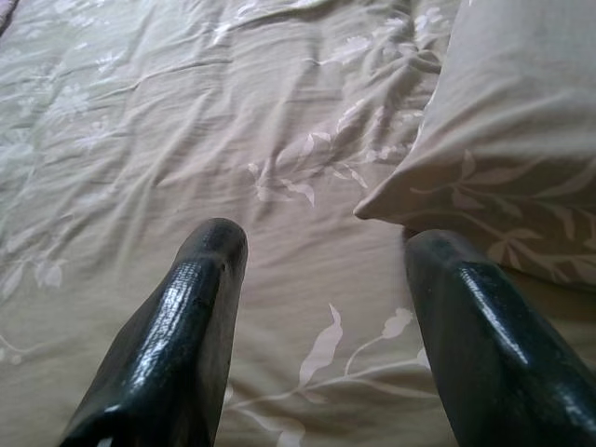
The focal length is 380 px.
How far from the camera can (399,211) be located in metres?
0.327

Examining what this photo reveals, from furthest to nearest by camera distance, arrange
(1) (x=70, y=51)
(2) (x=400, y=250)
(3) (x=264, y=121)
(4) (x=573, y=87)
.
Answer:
(1) (x=70, y=51)
(3) (x=264, y=121)
(2) (x=400, y=250)
(4) (x=573, y=87)

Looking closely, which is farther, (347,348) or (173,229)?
(173,229)

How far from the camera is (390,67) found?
19.19 inches

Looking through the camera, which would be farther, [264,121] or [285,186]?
[264,121]

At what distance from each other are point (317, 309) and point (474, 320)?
271 mm

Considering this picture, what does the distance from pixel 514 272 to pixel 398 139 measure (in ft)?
0.613

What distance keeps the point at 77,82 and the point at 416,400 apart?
656mm

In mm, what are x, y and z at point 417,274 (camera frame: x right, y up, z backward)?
(31, -14, -96)

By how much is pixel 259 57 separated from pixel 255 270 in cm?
35.5

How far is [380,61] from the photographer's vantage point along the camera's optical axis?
19.83 inches

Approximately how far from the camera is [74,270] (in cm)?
39.5

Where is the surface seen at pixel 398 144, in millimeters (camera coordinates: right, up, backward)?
(112, 85, -416)

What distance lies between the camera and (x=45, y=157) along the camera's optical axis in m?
0.507

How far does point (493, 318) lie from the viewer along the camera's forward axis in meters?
0.062

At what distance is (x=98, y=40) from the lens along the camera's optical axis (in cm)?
66.4

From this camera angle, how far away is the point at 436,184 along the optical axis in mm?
302

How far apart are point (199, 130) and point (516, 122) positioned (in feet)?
1.184

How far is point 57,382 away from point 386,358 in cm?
29.0

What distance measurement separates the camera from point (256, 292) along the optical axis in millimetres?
348

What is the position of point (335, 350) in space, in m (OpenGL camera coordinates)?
(0.032, -0.107, -0.308)

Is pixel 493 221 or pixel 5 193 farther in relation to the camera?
pixel 5 193

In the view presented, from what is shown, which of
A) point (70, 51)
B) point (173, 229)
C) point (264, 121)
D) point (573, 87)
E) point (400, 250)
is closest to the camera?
point (573, 87)
